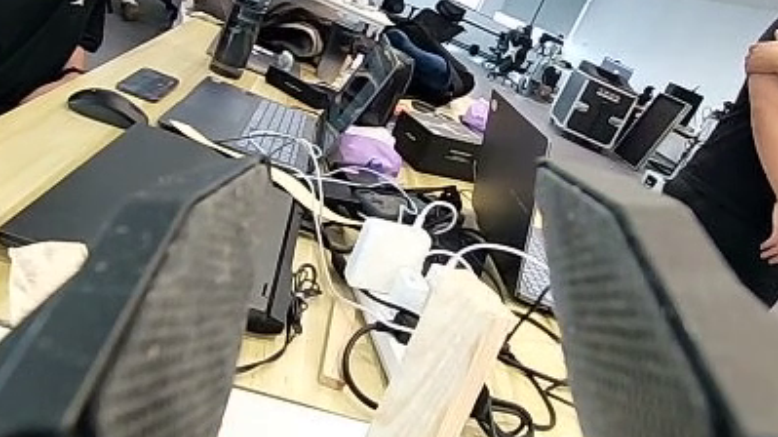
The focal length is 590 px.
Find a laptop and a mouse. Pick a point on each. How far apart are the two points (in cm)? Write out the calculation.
Laptop: at (236, 118), depth: about 106.6 cm
Mouse: at (102, 104), depth: about 85.8 cm
Gap across the image: about 13.5 cm
Depth gap = 106.6 - 85.8 = 20.8 cm
Straight-line distance = sqrt(gap across the image^2 + depth gap^2) = sqrt(13.5^2 + 20.8^2) = 24.8 cm
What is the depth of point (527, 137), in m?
0.896
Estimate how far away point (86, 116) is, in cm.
84.0
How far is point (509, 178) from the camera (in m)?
0.968
